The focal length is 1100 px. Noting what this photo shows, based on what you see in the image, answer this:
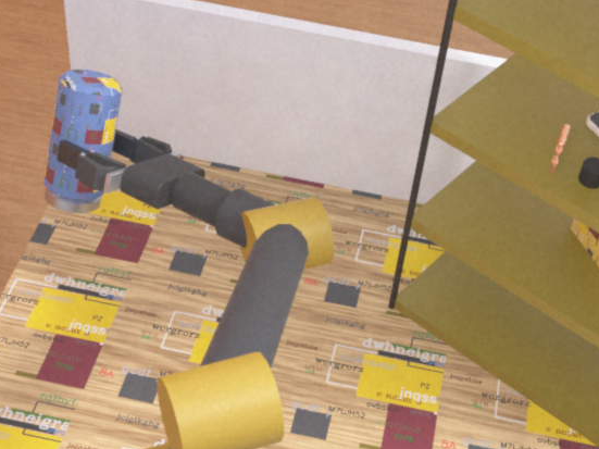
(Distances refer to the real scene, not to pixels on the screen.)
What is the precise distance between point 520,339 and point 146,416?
44.8cm

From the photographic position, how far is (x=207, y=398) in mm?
821

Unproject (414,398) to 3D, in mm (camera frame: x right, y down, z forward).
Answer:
(132, 199, 1252)

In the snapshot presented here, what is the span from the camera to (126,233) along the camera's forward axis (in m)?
1.40

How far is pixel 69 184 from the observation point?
48.98 inches

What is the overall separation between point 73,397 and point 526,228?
54.0 centimetres

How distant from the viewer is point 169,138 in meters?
1.49

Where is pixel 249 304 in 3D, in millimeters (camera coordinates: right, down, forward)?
(-43, 70, 957)

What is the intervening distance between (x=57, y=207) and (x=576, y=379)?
2.070 ft

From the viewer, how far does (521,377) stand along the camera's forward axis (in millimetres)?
1264

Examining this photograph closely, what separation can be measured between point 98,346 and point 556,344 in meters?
0.54

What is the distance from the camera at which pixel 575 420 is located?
122.7 centimetres

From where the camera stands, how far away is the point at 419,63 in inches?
52.05

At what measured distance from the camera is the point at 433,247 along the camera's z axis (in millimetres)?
1423

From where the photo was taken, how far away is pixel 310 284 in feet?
4.47

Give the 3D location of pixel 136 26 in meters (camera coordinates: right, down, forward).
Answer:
(-0.201, -0.245, 1.374)
